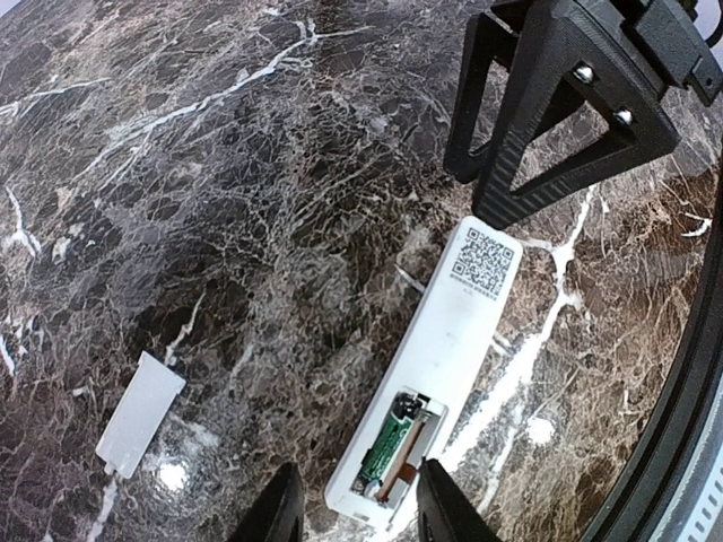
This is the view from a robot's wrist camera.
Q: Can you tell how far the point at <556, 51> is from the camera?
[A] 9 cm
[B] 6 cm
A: [A]
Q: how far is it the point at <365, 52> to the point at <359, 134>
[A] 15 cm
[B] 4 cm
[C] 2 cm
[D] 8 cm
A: [D]
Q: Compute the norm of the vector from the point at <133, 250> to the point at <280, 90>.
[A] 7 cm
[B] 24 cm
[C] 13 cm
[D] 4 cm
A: [C]
